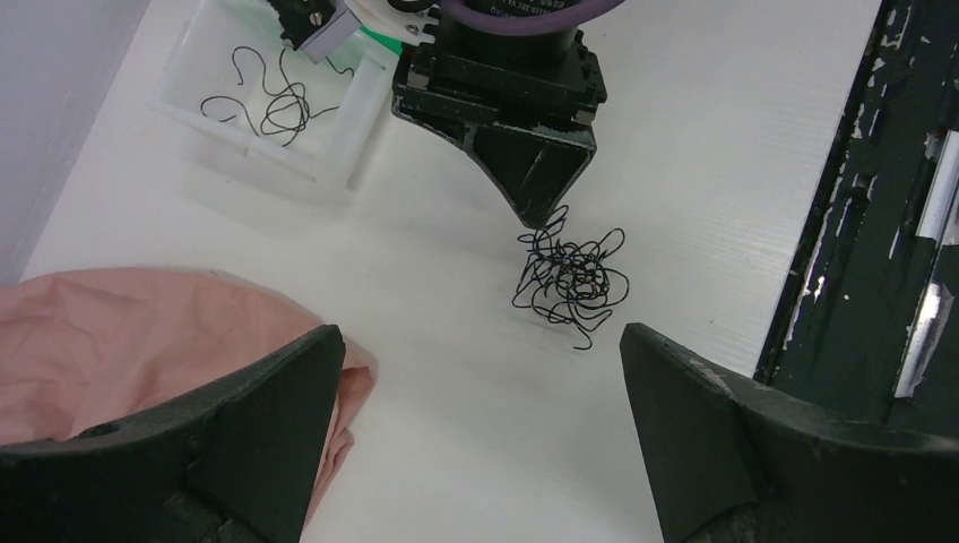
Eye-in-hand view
**In photo terms, if a rope tied to the pink cloth at pixel (121, 336) is pulled leftwards, does the pink cloth at pixel (121, 336) move away from the centre or toward the centre?**
Away from the centre

**Which side of centre, left or right, is the only one the part of the pink cloth at pixel (121, 336) is present in?**
Left

